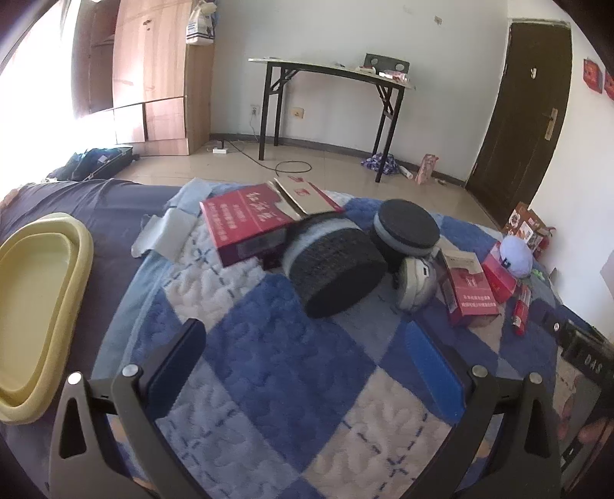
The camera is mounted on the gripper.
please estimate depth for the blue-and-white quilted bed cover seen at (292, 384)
Approx. 144 mm
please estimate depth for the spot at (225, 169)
Approx. 1363 mm
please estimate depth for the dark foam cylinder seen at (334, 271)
Approx. 136 mm
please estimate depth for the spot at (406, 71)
Approx. 1200 mm
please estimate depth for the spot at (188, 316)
Approx. 169 mm
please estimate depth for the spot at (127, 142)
Approx. 1337 mm
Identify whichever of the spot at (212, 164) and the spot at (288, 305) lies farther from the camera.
The spot at (212, 164)
